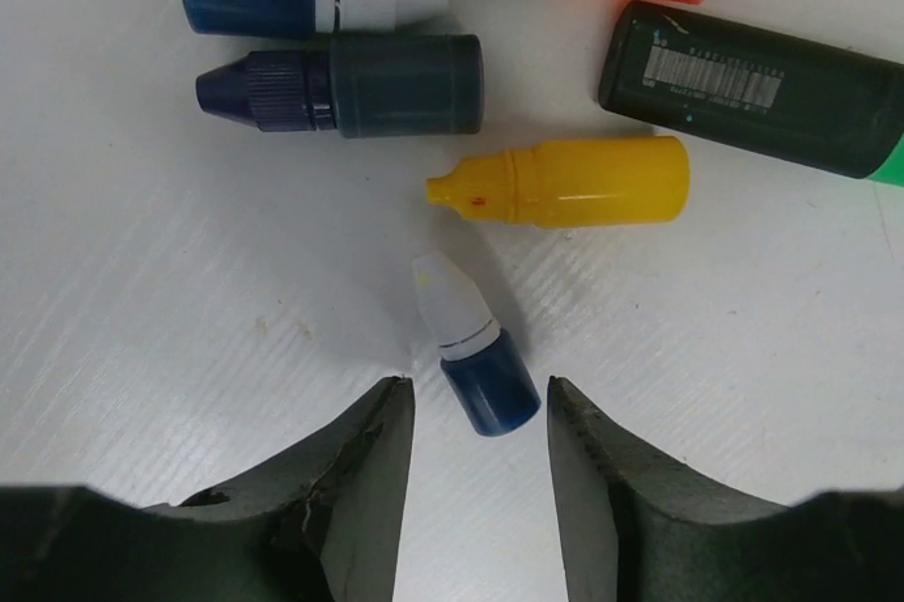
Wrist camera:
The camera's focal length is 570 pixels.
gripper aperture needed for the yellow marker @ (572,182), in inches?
0.7 inches
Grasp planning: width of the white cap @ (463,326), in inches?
0.6 inches
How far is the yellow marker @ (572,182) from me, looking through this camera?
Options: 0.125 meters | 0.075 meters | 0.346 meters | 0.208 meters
0.125 meters
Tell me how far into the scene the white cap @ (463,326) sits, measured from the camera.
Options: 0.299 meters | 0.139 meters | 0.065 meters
0.139 meters
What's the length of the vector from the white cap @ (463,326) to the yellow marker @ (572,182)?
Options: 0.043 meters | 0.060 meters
0.043 meters
